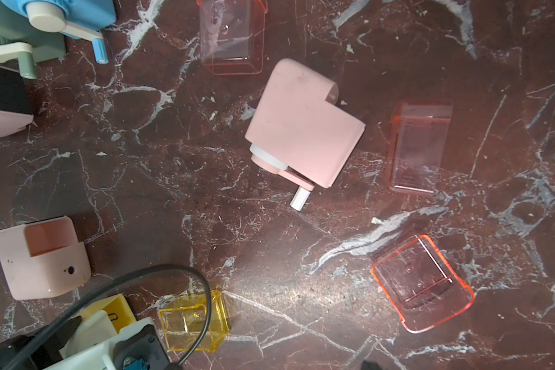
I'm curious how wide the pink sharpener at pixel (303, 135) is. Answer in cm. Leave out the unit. 7.5
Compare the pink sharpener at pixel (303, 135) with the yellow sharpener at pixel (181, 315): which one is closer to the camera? pink sharpener
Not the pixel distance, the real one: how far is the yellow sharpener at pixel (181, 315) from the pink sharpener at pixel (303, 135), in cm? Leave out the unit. 23.7
